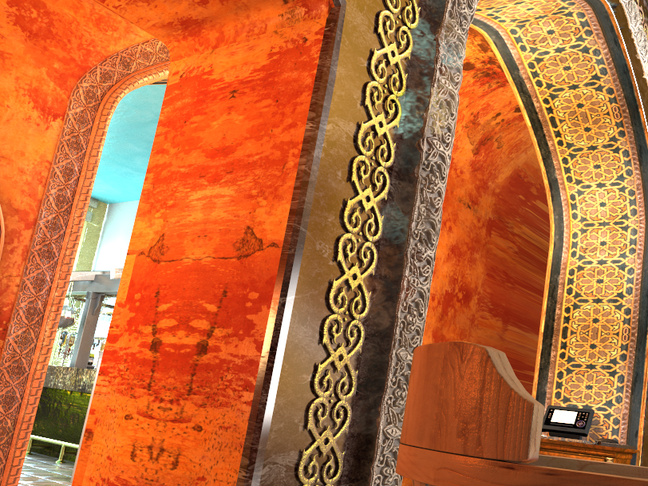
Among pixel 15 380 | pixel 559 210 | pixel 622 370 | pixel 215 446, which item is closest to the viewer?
pixel 215 446

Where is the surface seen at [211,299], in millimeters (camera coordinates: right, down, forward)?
(-440, 235, 2921)

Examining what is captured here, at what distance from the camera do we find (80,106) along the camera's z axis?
562cm

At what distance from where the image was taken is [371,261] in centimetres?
300

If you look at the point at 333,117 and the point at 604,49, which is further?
the point at 604,49

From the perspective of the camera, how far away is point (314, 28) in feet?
9.80

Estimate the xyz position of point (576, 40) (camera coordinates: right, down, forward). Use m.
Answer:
(2.05, -1.70, 5.52)

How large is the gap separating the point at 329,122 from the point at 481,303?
7.17 metres

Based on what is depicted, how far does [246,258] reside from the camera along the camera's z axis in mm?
2847

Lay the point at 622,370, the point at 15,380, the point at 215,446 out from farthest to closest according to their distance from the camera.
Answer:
the point at 622,370 → the point at 15,380 → the point at 215,446

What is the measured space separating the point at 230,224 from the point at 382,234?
64 cm

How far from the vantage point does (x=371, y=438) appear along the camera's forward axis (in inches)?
116

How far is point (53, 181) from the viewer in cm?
545

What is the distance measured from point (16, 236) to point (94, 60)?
1.46 metres

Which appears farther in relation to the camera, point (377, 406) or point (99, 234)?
point (99, 234)

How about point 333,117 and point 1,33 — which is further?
point 1,33

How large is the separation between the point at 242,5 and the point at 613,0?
3346 millimetres

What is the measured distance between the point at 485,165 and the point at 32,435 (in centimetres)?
721

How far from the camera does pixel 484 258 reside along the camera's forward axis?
9633 millimetres

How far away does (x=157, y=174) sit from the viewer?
11.4 ft

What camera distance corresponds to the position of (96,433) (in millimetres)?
3196

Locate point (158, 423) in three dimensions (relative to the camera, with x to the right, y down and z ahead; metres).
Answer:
(-0.65, 0.74, 2.92)

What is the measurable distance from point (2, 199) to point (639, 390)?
5211mm
